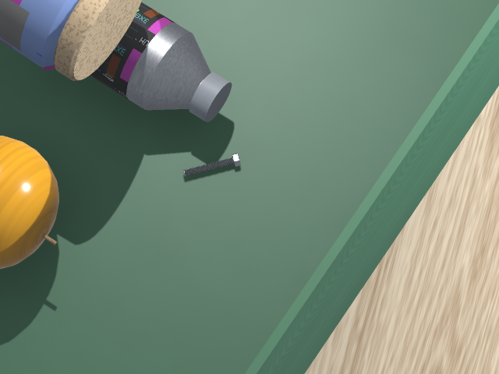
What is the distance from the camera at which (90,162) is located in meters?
1.166

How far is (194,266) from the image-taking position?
1.140m

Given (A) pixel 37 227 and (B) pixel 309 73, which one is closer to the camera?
(A) pixel 37 227

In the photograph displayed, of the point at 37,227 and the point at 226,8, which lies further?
the point at 226,8

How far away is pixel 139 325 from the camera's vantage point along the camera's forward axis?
1.128 m

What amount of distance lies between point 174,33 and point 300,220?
0.145 meters

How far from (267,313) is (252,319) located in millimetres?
10

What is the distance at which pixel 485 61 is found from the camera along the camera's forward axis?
3.478ft

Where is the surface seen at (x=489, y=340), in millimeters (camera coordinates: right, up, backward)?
(151, -97, -1123)

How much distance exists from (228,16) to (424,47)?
0.438 feet

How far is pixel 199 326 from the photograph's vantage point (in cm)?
112.7

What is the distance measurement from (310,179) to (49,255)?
0.176 meters

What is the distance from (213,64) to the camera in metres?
1.187

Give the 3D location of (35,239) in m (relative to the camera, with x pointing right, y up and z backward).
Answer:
(-0.132, -0.032, -1.099)

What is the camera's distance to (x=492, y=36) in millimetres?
1026

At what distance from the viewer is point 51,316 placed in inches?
44.54

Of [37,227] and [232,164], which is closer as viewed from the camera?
[37,227]
